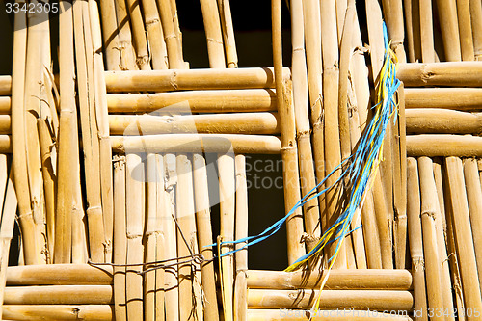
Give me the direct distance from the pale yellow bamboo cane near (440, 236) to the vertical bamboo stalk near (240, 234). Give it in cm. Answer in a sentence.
The Euclidean distance from the pale yellow bamboo cane near (440, 236) to the vertical bamboo stalk near (240, 234) measures 22.3cm.
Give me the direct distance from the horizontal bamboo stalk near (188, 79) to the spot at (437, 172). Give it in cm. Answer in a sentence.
The Euclidean distance from the horizontal bamboo stalk near (188, 79) to the spot at (437, 172) measures 30.2cm.
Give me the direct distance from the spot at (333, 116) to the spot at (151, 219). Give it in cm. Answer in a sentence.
The Euclidean distance from the spot at (333, 116) to the spot at (151, 219) measures 23.3cm.
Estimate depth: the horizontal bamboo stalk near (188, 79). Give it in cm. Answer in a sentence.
The horizontal bamboo stalk near (188, 79) sits 84.7cm from the camera.
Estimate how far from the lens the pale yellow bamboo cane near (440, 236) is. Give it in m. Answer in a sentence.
The pale yellow bamboo cane near (440, 236) lies at roughly 0.827m from the camera.
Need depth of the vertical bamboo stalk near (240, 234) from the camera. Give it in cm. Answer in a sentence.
The camera sees the vertical bamboo stalk near (240, 234) at a depth of 82.5cm.
